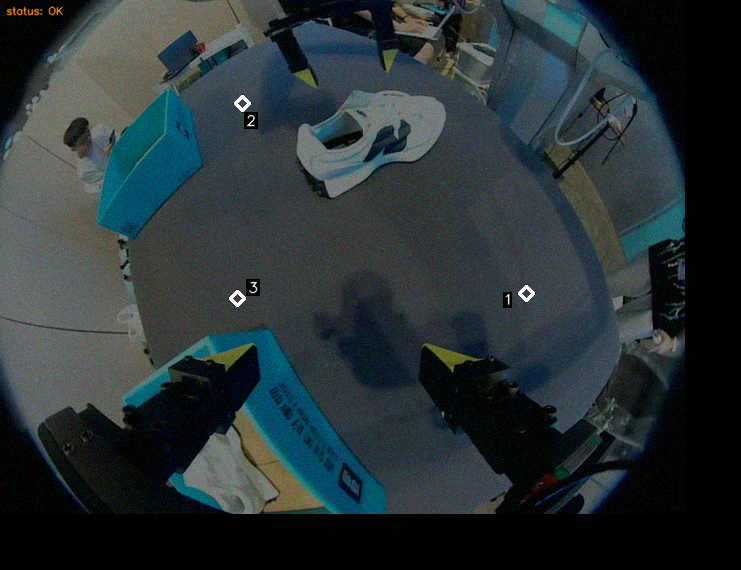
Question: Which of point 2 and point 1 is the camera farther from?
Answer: point 2

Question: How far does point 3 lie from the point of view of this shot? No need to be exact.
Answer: approx. 346 mm

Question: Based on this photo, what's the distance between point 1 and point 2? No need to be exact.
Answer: approx. 776 mm

